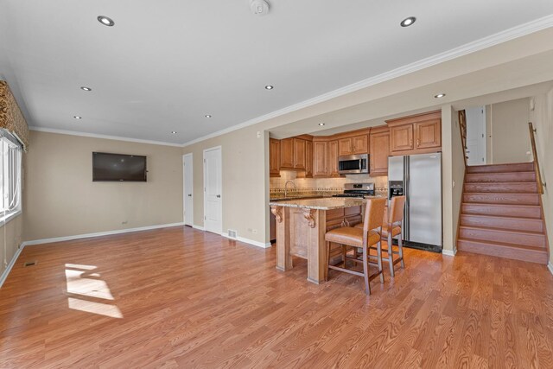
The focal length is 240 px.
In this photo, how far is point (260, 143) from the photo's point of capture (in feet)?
15.3

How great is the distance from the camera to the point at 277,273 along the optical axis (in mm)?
3236

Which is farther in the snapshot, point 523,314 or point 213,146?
point 213,146

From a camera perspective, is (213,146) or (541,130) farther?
(213,146)

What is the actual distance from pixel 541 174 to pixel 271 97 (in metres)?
4.28

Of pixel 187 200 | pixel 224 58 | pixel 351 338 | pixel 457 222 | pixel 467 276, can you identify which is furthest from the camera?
pixel 187 200

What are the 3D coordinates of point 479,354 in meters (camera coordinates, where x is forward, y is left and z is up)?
(1.65, -1.41, -1.19)

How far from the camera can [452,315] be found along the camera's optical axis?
2129 mm

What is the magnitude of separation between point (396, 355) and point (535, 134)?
4.63 metres

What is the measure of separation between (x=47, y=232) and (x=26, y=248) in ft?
1.78

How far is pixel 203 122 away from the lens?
4.86 m

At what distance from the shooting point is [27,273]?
10.9 feet

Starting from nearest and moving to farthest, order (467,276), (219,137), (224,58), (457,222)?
(224,58), (467,276), (457,222), (219,137)

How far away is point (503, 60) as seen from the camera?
2.12m

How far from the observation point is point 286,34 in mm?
2104

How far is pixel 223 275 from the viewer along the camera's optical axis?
3209 millimetres

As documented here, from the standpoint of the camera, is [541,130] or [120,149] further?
[120,149]

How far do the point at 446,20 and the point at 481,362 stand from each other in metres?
2.53

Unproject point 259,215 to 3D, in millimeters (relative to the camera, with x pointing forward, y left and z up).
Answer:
(4703, 334, -616)

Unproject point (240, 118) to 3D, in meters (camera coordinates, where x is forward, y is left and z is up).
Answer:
(4.71, 0.71, 1.30)

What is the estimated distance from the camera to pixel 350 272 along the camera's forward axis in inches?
108

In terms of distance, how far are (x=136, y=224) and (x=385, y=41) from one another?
681 centimetres

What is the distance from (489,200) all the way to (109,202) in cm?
840
